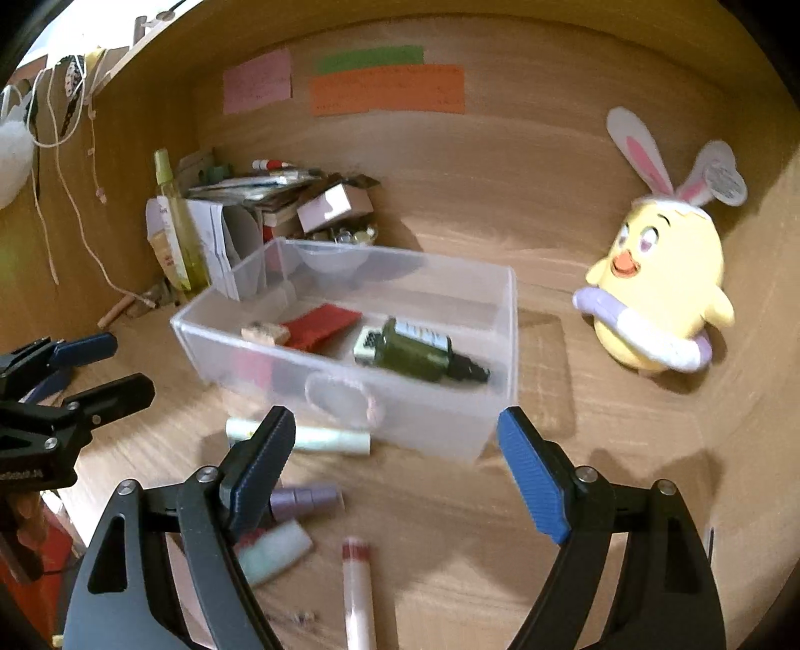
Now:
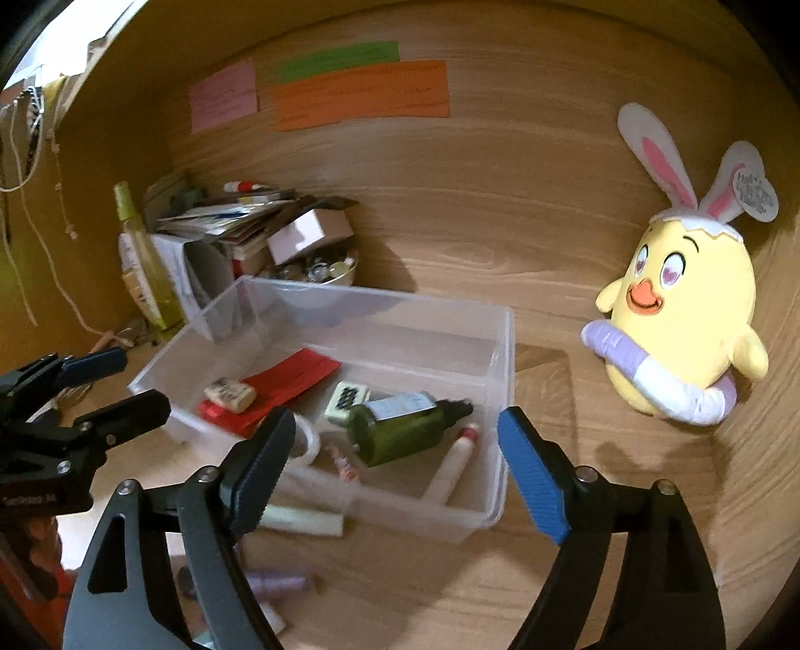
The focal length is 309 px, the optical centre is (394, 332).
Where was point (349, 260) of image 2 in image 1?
[370, 231]
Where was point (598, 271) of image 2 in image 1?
[588, 251]
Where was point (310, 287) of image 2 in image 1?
[337, 248]
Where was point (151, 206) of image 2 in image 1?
[183, 176]
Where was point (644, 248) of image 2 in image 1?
[625, 226]
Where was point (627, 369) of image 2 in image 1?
[611, 319]
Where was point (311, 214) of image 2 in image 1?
[340, 188]
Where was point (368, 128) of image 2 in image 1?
[393, 119]
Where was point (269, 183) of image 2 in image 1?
[296, 163]
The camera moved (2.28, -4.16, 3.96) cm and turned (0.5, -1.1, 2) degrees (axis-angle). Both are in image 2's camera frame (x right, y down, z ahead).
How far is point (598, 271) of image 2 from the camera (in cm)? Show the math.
Same point in image 1: (588, 251)
Lens distortion: too large to triangulate
Estimated depth ≈ 28.1 cm
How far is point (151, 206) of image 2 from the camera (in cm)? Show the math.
Same point in image 1: (183, 176)
Lens distortion: too large to triangulate
Estimated depth ≈ 30.6 cm
